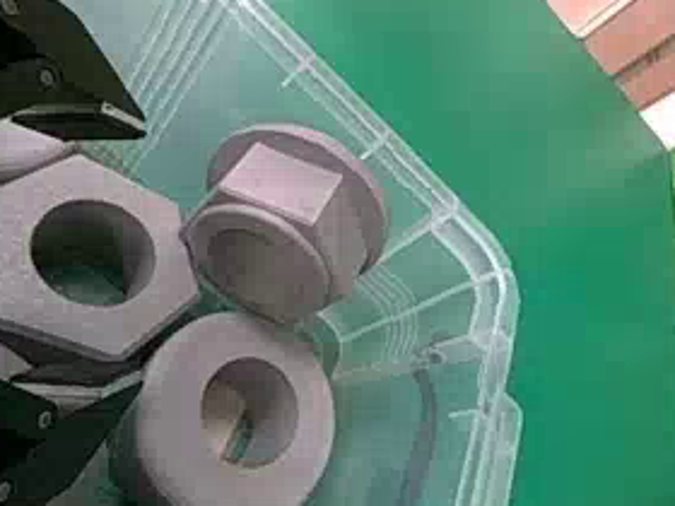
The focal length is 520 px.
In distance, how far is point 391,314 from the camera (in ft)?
1.001

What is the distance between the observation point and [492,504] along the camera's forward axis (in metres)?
0.194

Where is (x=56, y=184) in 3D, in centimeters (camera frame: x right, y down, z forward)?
(-12.3, -3.0, 23.5)

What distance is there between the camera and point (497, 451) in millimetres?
208

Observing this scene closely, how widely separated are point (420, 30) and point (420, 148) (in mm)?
194

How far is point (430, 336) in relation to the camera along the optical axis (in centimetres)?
27.2

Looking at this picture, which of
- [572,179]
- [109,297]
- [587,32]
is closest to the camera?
[109,297]

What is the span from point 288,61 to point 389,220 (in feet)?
0.288

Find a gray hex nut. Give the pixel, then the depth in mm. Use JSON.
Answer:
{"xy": [3, 271], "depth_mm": 207}

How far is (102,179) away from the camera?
0.812 ft

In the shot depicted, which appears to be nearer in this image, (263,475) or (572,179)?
(263,475)

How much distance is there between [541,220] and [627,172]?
334 mm

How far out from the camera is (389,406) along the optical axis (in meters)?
0.266

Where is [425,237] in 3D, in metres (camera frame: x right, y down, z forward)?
(0.045, -0.008, 0.260)

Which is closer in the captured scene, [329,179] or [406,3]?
[329,179]

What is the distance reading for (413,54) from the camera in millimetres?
586

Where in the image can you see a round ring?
[174, 439]

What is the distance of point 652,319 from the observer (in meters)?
0.654

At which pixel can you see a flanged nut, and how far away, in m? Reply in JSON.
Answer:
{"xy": [353, 215], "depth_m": 0.245}

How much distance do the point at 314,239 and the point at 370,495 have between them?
0.118 meters
